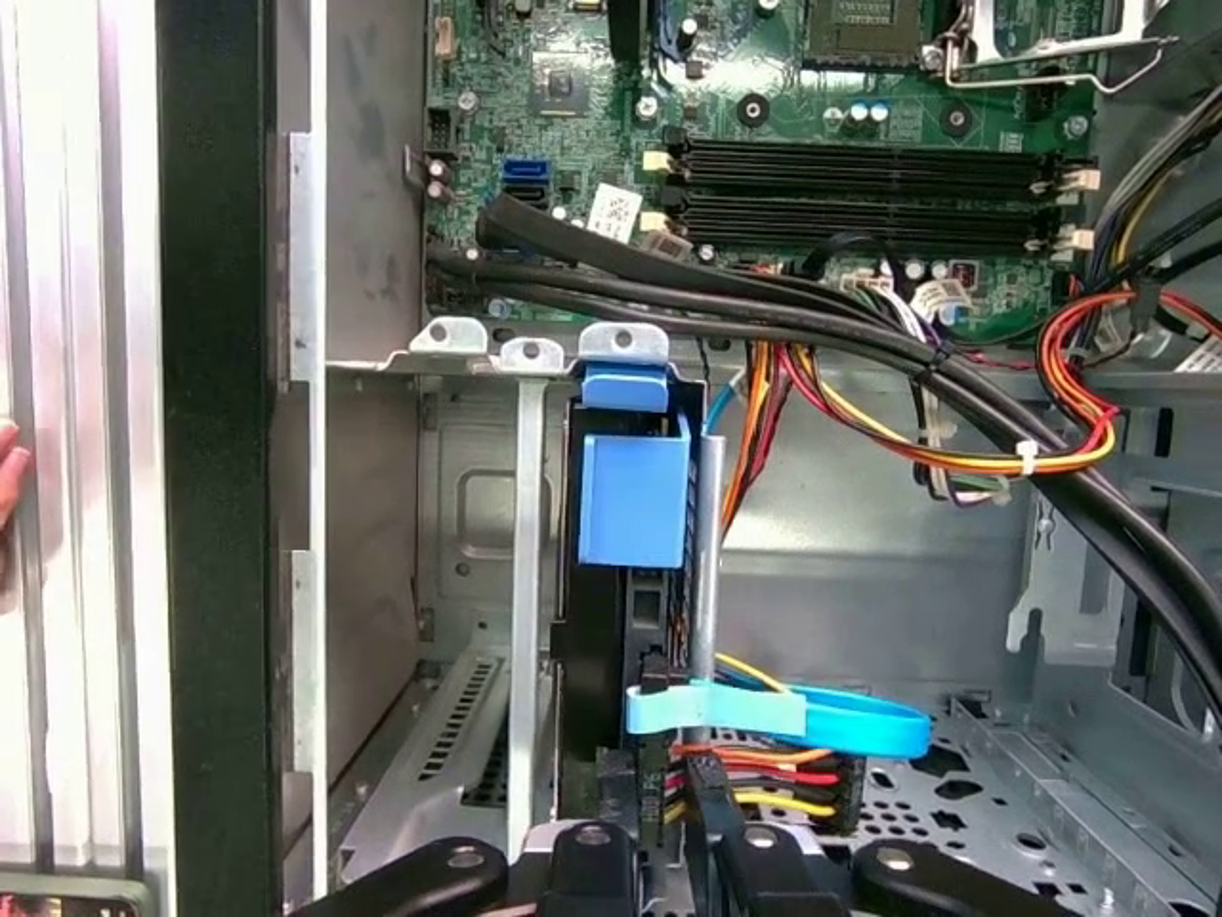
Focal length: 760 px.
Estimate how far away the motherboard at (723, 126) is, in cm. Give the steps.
True size ≈ 23.6 cm
Endpoints: (430, 75), (1075, 189)
Size in pixels = √((1075 − 430)² + (189 − 75)²) = 655 px
Distance from the camera = focal length × true size ÷ size in pixels = 760 × 23.6 ÷ 655 = 27.4 cm
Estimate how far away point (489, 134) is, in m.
0.279
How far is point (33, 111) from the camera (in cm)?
29.9
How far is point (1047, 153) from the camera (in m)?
0.271
